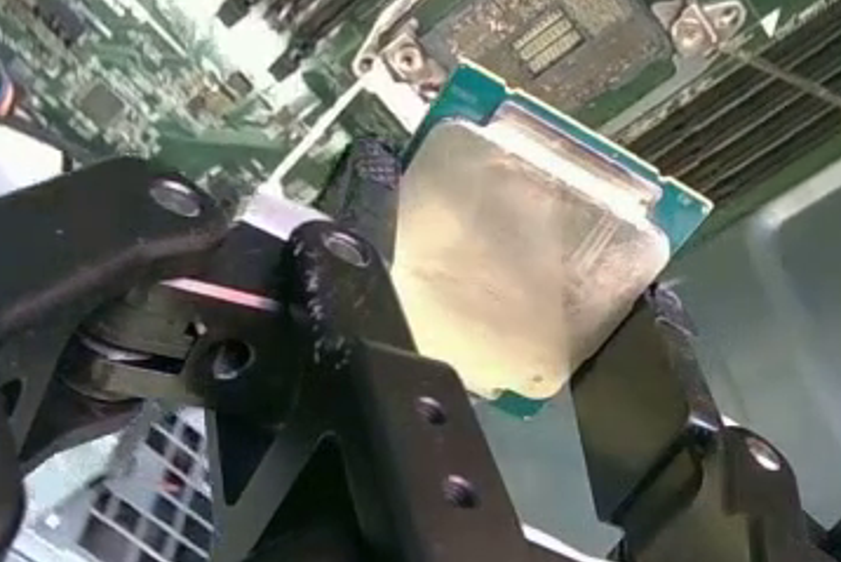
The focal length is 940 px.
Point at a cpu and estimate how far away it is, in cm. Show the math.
Location: (520, 250)
Edges: (401, 182), (625, 316)
Span in pixels = √((625 - 401)² + (316 - 182)²) = 261 px
Real span ≈ 4.1 cm
Distance = focal length × real span / span in pixels = 940 × 4.1 / 261 = 14.8 cm
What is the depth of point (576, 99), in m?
0.29
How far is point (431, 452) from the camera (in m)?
0.08
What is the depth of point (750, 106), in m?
0.29
